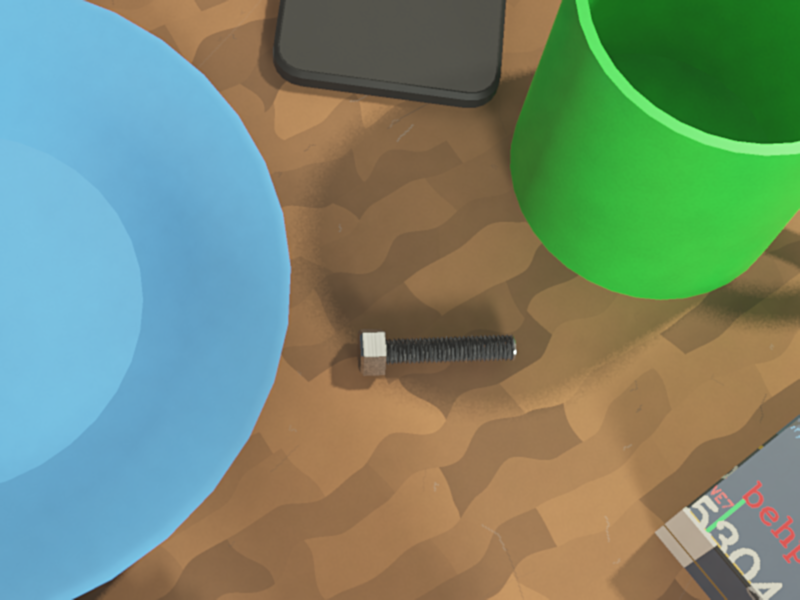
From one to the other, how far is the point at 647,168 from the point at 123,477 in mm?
162

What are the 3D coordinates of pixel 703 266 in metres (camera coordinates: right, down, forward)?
(0.089, -0.010, 0.403)

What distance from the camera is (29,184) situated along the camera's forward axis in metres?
0.413

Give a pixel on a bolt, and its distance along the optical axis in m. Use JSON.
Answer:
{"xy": [428, 350], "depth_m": 0.401}

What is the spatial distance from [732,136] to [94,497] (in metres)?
0.229

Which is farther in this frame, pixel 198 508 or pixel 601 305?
pixel 601 305

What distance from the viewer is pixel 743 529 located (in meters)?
0.370

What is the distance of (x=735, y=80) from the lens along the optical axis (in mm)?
447

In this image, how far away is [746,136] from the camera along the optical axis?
0.446 meters

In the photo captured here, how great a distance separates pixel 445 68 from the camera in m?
0.439

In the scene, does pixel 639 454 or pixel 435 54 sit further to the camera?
pixel 435 54

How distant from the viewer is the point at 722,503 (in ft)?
1.220

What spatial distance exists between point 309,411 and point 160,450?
0.047 metres

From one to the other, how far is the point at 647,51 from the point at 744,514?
0.530 ft

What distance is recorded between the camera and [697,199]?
0.363 meters

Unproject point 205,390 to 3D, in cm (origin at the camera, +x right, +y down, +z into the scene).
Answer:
(-5.4, 2.5, 38.2)

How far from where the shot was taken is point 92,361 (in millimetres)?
394
